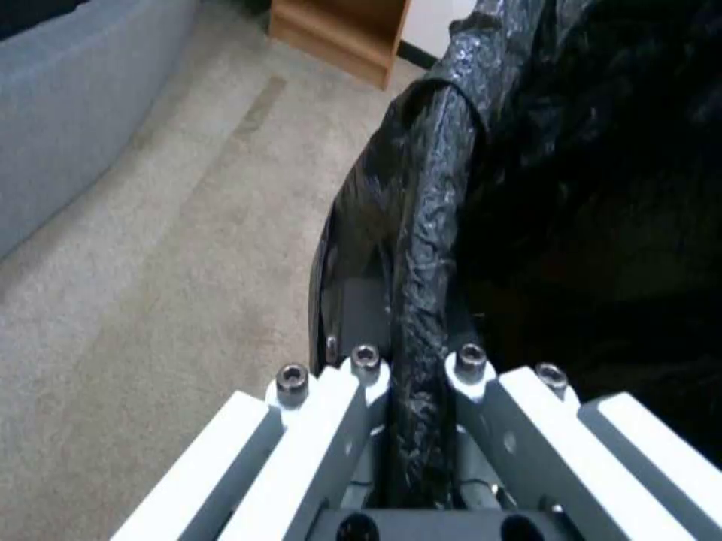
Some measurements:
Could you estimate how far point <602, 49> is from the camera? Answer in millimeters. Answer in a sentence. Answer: The z-distance from the camera to point <602, 49> is 168 mm.
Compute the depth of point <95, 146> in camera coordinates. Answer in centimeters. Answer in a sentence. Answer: From where the picture was taken, point <95, 146> is about 56.3 cm away.
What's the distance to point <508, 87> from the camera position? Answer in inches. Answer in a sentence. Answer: Point <508, 87> appears at a camera distance of 5.1 in.
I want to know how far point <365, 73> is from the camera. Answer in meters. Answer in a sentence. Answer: Point <365, 73> lies at roughly 1.169 m from the camera.
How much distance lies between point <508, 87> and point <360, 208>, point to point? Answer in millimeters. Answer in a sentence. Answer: Between point <508, 87> and point <360, 208>, the distance is 62 mm.
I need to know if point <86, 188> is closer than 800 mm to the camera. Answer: yes
